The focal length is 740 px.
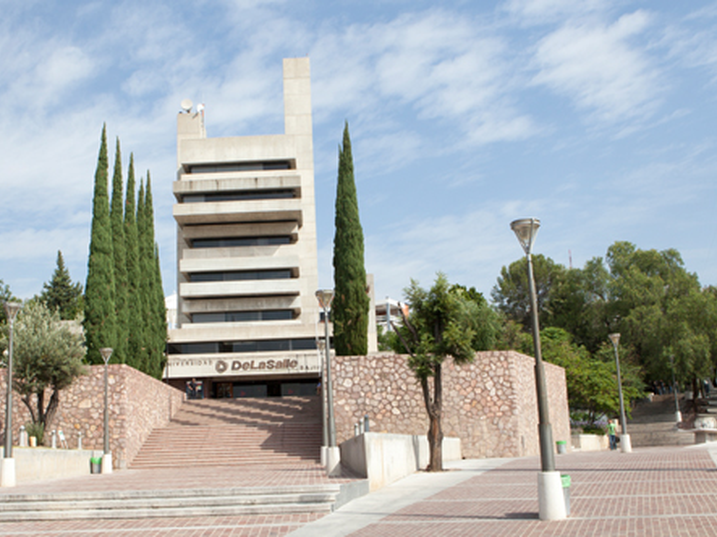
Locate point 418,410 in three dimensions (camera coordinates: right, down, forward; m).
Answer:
(2.44, 5.85, 30.99)

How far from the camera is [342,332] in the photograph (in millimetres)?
33528

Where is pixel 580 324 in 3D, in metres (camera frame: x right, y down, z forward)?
(20.77, 5.25, 71.73)

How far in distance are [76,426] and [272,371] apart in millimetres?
19879

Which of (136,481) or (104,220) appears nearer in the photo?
(136,481)

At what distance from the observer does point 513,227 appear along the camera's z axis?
1180 cm

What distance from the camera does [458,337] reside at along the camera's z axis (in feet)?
72.7

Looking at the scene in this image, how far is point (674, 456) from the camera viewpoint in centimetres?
2379

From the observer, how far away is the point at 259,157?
5301 cm

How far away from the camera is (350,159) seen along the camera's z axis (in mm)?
37904

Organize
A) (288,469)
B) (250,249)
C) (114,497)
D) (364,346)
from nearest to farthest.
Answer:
1. (114,497)
2. (288,469)
3. (364,346)
4. (250,249)

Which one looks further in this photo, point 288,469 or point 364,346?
point 364,346

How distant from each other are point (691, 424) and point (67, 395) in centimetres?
4720

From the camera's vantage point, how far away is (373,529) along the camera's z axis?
10.3 m

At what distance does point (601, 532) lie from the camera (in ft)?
29.7

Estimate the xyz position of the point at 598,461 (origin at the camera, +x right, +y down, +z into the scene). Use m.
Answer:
(7.35, 5.96, 23.52)

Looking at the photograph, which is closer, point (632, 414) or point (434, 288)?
point (434, 288)

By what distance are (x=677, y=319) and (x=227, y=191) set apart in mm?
35631

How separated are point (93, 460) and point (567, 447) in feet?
78.8

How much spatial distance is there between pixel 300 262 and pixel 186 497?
40.1m

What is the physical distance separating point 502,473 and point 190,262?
3536 centimetres

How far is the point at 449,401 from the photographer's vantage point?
3108cm

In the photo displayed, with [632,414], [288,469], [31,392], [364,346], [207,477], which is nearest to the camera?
[207,477]
